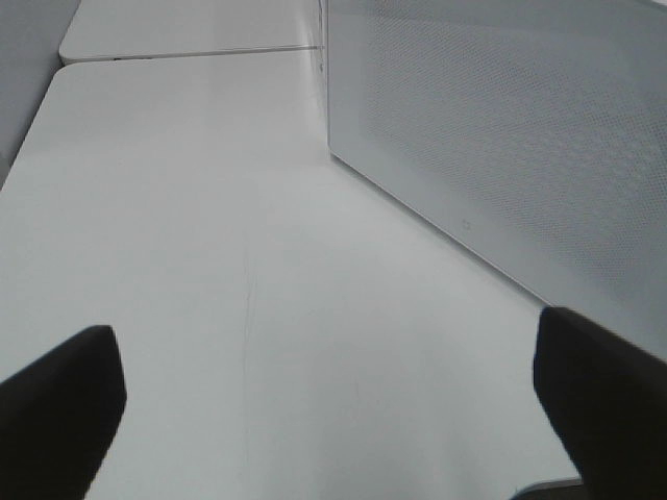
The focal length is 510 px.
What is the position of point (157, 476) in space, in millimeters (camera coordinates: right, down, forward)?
(-113, 162, 338)

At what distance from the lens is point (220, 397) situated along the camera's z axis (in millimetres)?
372

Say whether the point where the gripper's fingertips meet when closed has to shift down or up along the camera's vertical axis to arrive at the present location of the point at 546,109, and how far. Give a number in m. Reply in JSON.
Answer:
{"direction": "up", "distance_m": 0.105}

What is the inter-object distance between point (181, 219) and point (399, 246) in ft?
0.68

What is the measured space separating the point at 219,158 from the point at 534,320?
344 millimetres

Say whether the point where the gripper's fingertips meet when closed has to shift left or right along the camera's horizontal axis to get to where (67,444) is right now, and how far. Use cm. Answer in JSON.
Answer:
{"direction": "left", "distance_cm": 5.0}

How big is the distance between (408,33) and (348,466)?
0.993ft

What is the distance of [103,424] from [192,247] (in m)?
0.36

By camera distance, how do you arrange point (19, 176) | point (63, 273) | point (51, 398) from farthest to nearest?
1. point (19, 176)
2. point (63, 273)
3. point (51, 398)

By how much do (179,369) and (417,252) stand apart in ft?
0.72

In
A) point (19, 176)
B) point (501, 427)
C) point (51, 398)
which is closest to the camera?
point (51, 398)

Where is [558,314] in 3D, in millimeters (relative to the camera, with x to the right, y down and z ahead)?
(49, 19, 113)

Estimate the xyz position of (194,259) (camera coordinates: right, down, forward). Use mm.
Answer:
(-122, 29, 457)

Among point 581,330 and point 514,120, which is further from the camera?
point 514,120

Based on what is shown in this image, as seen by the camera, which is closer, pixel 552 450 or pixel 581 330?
pixel 581 330

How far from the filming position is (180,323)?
1.360 ft

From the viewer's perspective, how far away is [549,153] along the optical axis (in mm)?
336

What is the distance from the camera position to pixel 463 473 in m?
0.33

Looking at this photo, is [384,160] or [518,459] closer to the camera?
[518,459]

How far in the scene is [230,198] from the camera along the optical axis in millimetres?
507

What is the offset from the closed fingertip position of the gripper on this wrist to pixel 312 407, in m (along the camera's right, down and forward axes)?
(-0.014, 0.096, 0.245)

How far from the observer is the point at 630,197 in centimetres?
30.8

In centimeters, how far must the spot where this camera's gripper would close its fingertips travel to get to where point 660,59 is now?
24.3

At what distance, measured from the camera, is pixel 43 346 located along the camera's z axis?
0.40 m

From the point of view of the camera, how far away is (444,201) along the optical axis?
0.44 m

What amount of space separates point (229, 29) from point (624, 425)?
73.9cm

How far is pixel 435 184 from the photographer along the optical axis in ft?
1.45
